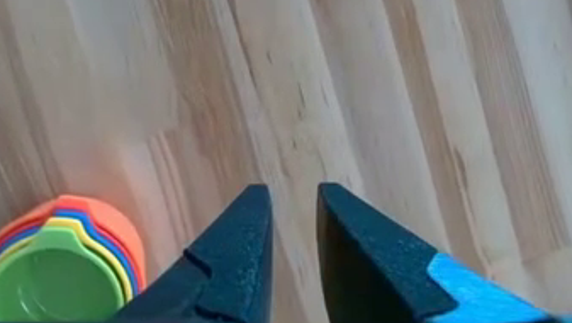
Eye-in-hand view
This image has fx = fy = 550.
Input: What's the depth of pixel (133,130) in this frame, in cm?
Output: It's roughly 31.9 centimetres from the lens.
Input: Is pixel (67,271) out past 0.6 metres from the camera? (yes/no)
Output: No.
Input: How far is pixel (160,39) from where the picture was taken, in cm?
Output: Approximately 31.2 centimetres.
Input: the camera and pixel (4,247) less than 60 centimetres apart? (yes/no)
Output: Yes.
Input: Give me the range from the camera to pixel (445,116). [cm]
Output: About 35.3 centimetres.
